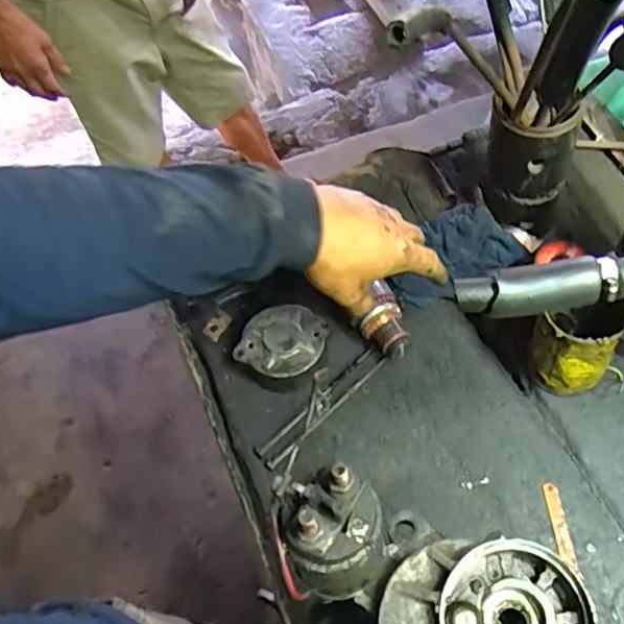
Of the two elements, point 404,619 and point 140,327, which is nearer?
point 404,619

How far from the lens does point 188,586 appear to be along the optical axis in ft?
4.264

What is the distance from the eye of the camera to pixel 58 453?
1.482m

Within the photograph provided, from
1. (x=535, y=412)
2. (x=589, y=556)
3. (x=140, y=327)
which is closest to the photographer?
(x=589, y=556)

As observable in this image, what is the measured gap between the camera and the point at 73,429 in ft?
4.928

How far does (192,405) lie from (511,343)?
40.52 inches

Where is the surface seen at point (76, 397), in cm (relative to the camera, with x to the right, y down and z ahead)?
(-55.0, 20.9, 153.7)

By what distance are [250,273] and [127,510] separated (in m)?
1.146

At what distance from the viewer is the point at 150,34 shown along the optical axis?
114.9 cm

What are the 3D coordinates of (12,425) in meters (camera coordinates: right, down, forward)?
(-0.696, 0.274, 1.539)

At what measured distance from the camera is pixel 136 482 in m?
1.424

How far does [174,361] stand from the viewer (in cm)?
155.1

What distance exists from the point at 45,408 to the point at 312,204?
132.3 cm

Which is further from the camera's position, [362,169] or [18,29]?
[18,29]

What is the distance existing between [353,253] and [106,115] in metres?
0.887

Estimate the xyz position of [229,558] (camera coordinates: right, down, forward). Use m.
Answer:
(-0.169, 0.527, 1.296)

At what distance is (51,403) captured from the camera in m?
1.542

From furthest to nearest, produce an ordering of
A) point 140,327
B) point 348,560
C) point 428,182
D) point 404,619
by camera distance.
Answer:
point 140,327 > point 428,182 > point 404,619 > point 348,560

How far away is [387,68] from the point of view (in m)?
2.386

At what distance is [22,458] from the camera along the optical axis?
148.7 centimetres

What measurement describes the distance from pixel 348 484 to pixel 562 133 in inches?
14.79

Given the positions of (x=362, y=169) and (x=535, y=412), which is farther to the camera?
(x=362, y=169)

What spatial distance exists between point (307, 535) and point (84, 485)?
51.46 inches
